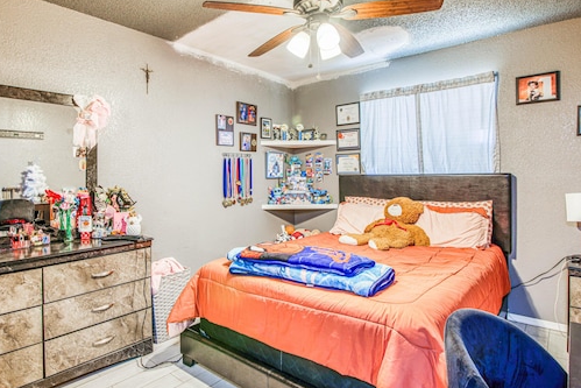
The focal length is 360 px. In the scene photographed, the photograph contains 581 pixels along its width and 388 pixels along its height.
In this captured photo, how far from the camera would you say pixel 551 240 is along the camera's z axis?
10.5 feet

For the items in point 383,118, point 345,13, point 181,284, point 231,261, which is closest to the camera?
point 345,13

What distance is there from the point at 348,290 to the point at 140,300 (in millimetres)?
1552

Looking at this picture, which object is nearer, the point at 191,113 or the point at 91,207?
the point at 91,207

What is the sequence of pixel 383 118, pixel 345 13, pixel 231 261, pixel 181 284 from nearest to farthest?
pixel 345 13, pixel 231 261, pixel 181 284, pixel 383 118

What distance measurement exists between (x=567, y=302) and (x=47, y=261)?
12.3 feet

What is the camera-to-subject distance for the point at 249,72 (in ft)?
13.5

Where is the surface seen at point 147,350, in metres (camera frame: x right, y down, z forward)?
(-1.05, 1.13, 2.60)

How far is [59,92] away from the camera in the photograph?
256 cm

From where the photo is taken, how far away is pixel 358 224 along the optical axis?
12.2ft

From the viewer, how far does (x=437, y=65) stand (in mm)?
3672

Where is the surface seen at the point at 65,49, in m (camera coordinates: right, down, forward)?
(-1.70, -1.09, 2.57)

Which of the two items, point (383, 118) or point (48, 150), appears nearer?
point (48, 150)

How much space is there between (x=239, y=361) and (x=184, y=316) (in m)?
0.50

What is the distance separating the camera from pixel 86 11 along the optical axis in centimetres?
260

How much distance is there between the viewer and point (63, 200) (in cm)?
249

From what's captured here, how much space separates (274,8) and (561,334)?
3.40 metres

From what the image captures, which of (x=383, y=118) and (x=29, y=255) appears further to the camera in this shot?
(x=383, y=118)

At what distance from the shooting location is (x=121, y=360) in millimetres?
2439

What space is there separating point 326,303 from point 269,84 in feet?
10.8

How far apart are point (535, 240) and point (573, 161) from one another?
74 cm

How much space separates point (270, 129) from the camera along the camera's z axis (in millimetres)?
4429

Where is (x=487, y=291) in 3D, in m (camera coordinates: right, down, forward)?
(1.26, 0.63, 2.39)
